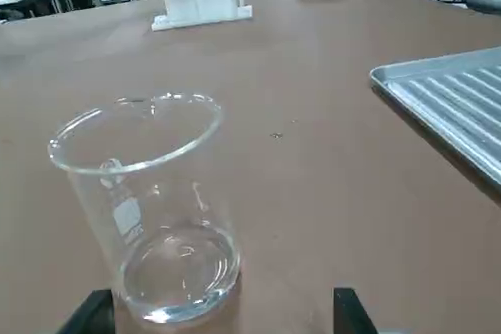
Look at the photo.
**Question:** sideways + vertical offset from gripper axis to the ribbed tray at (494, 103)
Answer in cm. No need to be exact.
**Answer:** It's 23 centimetres right and 8 centimetres up in the gripper's frame.

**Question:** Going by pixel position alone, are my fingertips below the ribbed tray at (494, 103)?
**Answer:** Yes.

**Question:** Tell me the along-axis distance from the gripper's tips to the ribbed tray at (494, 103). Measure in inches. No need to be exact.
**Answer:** Looks like 8 inches.

